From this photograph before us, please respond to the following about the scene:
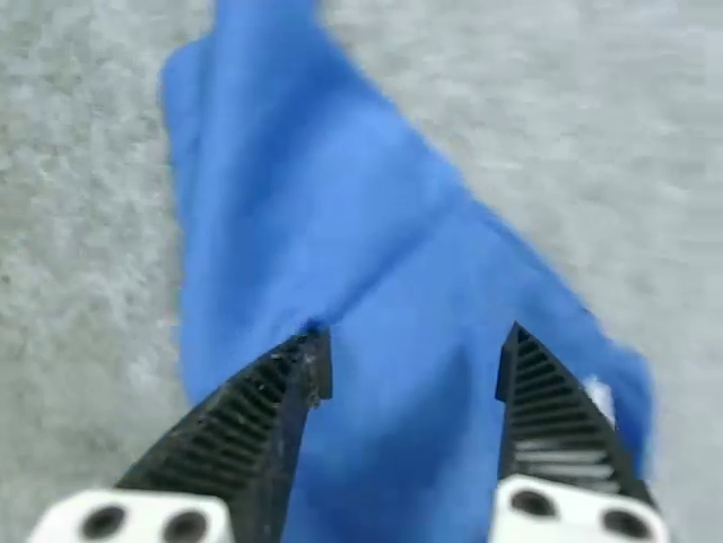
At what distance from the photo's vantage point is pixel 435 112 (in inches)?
5.77

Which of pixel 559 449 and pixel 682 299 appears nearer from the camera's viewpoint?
pixel 559 449

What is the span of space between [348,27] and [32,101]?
0.264 feet

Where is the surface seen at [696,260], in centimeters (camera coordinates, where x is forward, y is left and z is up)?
(18.0, -11.9, 0.1)

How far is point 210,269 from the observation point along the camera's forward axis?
130 millimetres

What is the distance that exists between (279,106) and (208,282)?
0.156 ft

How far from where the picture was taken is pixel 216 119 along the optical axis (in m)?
0.125

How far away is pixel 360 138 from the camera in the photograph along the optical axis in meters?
0.134

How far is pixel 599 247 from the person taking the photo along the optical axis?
0.170m

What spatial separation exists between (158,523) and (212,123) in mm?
89

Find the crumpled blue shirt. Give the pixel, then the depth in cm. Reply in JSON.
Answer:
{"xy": [338, 204], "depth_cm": 13.5}

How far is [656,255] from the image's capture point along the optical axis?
6.92 inches

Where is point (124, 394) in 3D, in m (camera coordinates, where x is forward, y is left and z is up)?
(0.148, 0.066, -0.038)

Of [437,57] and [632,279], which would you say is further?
[632,279]

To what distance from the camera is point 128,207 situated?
5.34 inches

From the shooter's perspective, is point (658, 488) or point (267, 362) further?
point (658, 488)

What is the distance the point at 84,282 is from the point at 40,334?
1.9 cm

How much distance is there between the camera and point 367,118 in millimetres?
134
